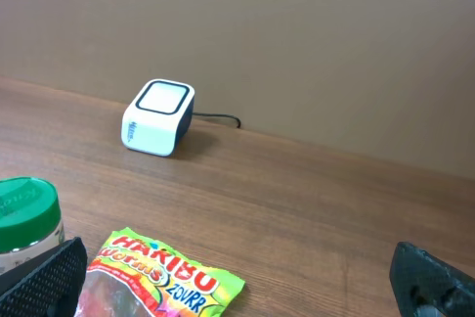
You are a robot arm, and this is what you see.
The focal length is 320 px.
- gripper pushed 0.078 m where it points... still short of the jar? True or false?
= true
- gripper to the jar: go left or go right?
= left
